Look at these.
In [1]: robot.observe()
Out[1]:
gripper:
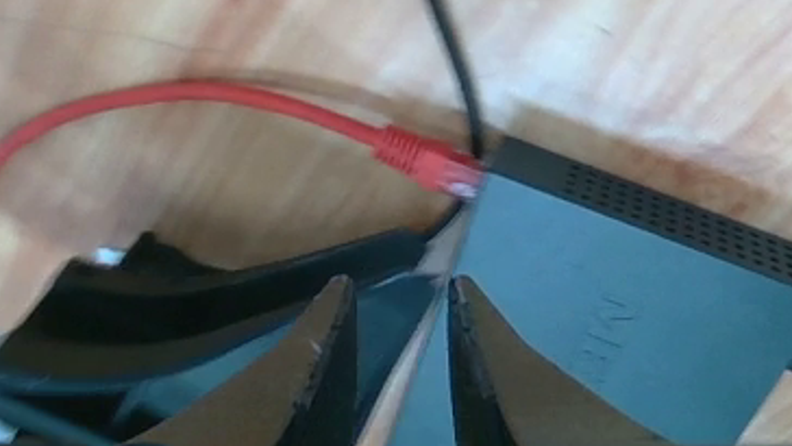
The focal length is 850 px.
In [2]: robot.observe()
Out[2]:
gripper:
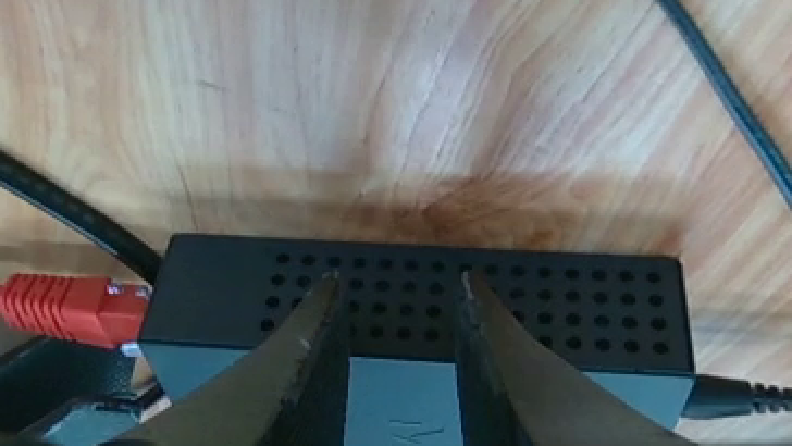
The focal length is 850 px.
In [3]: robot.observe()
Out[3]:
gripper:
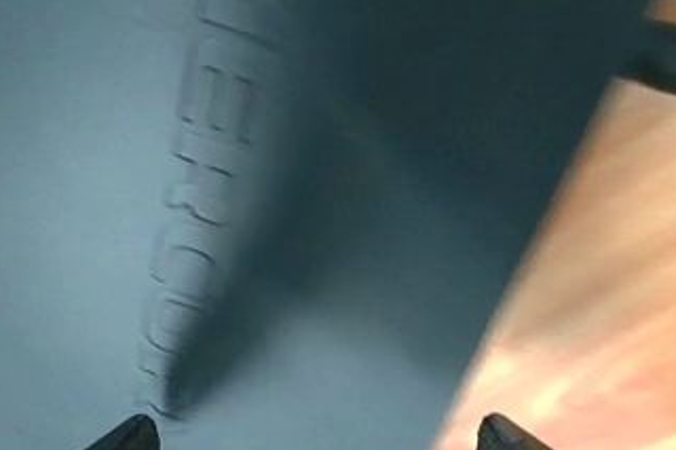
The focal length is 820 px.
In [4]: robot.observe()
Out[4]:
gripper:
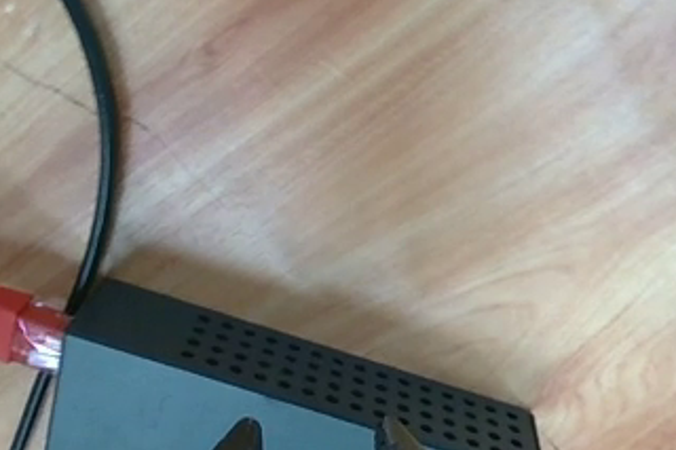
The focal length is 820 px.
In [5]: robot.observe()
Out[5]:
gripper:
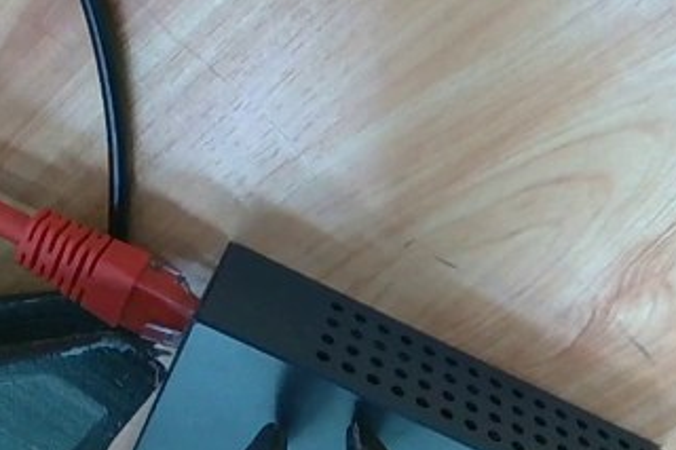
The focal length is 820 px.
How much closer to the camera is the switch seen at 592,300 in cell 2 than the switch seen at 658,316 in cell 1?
8.8 cm.
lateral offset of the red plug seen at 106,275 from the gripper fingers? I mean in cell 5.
3.9 cm left.
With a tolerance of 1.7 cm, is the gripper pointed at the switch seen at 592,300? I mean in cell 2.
No.
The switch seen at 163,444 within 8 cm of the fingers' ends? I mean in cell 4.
Yes.
